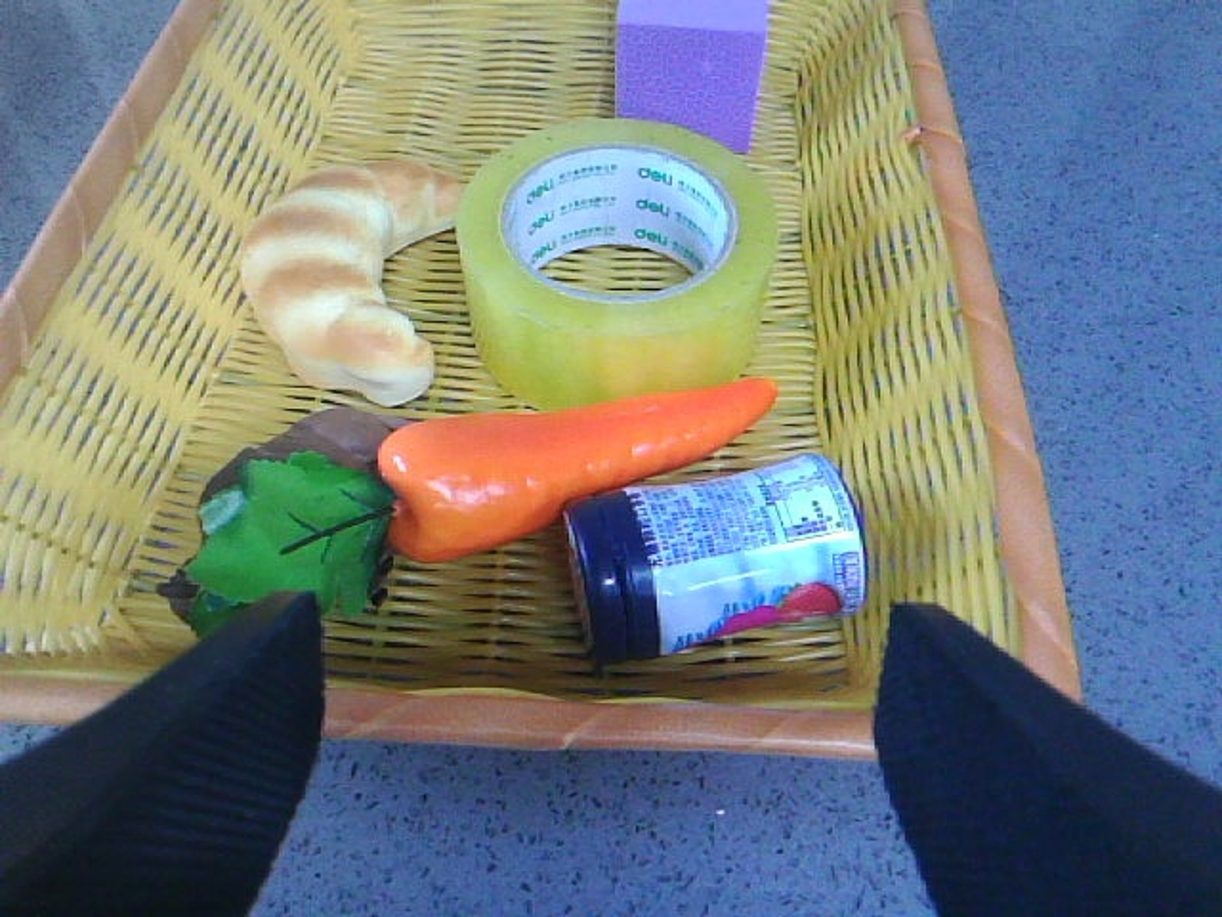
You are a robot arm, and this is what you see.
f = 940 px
how long is the small can located at 680,564 actually, not in the image
A: 1.6 inches B: 6.0 inches C: 3.1 inches
Answer:
C
What would you say the width of the small can located at 680,564 is?
A: 0.3 inches B: 1.0 inches C: 1.7 inches D: 0.6 inches
Answer:
C
Confirm or deny: the tape located at 587,182 is wider than 1.9 inches.
A: No B: Yes
Answer:
B
Pick the farther one: the tape located at 587,182 or the carrot located at 482,482.
A: the carrot B: the tape
Answer:
B
